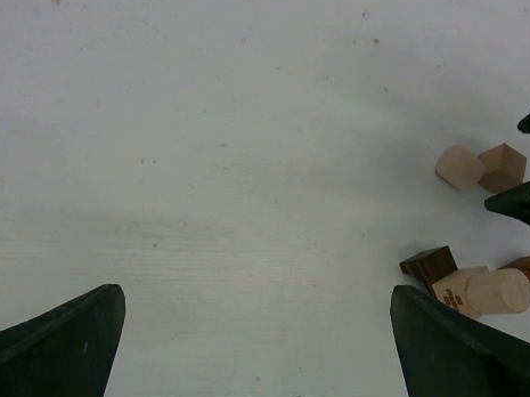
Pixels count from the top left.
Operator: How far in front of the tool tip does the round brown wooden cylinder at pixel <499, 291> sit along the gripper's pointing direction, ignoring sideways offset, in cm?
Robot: 8.9 centimeters.
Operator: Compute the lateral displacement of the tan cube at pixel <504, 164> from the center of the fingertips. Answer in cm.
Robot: Right: 20.9 centimeters.
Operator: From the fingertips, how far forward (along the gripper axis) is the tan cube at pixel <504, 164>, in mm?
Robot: 227 millimeters.
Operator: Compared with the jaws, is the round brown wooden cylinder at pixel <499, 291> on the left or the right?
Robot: Right.
